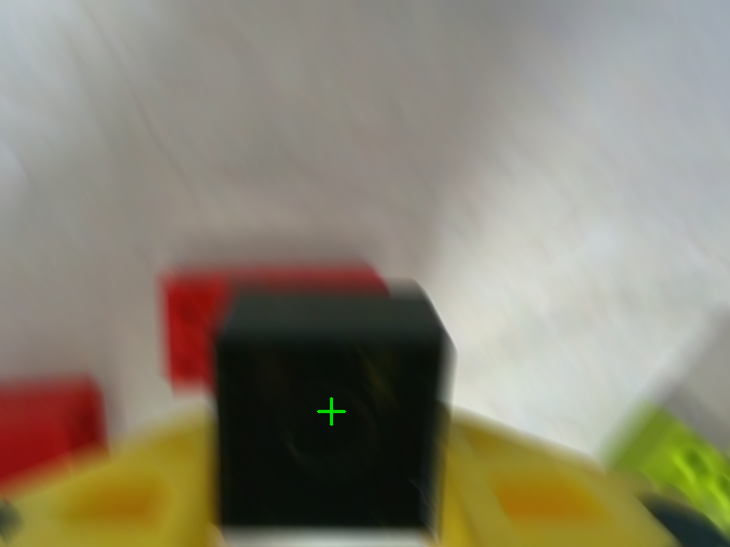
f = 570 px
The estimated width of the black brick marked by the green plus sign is 0.031 m.
